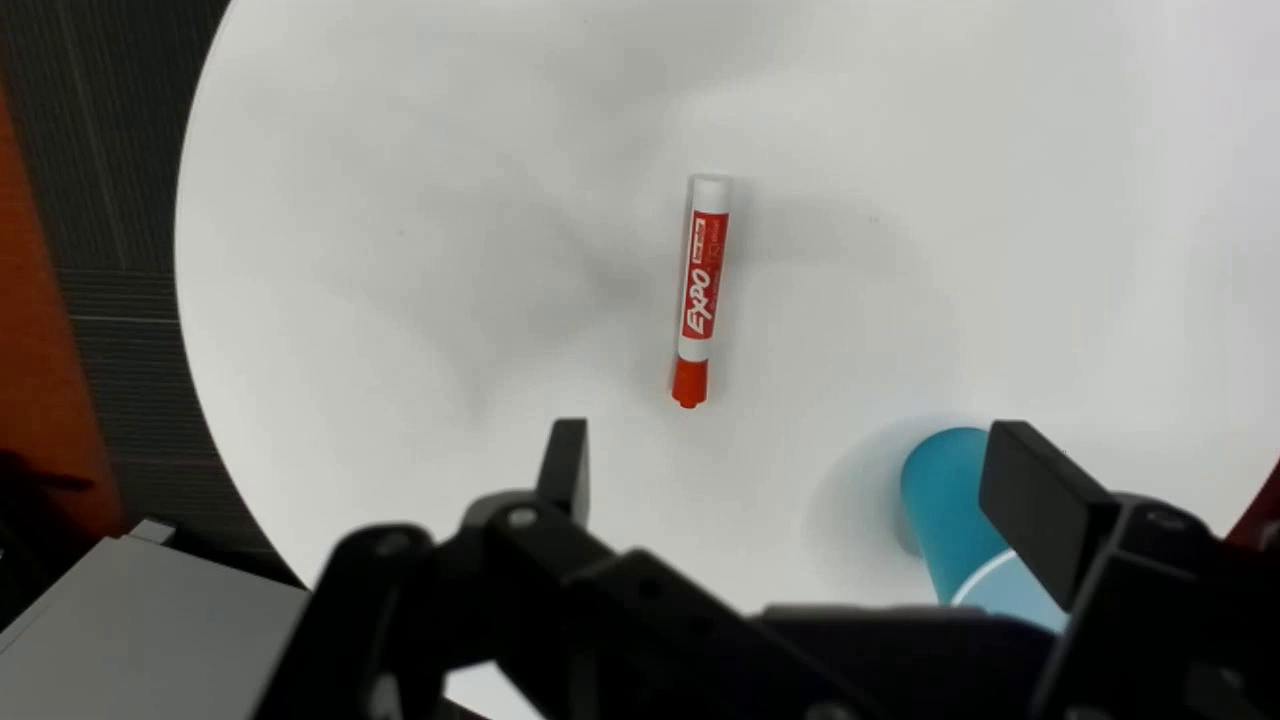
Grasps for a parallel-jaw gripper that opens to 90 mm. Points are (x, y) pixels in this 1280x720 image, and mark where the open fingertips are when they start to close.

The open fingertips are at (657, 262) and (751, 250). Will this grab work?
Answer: Yes

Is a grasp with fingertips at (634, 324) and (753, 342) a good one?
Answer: Yes

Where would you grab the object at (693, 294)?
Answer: [[660, 295], [736, 299]]

